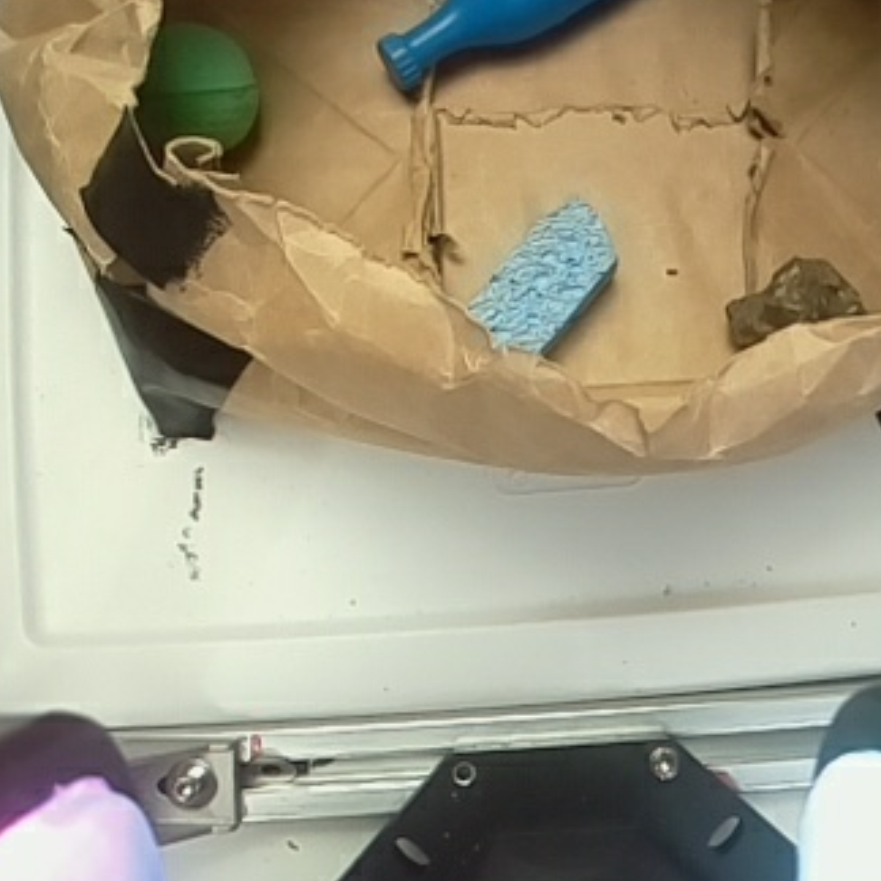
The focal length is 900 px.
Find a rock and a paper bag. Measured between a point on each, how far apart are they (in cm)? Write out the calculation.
Rock: at (792, 300), depth ≈ 27.6 cm
Paper bag: at (300, 346), depth ≈ 18.0 cm
Offset in the image plane ≈ 13.9 cm
Depth offset = 27.6 − 18.0 = 9.6 cm
Distance = √(offset in the image plane² + depth offset²) = √(13.9² + 9.6²) = 16.9 cm
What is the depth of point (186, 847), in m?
0.293
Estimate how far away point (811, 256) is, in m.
0.290
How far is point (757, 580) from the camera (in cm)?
28.9
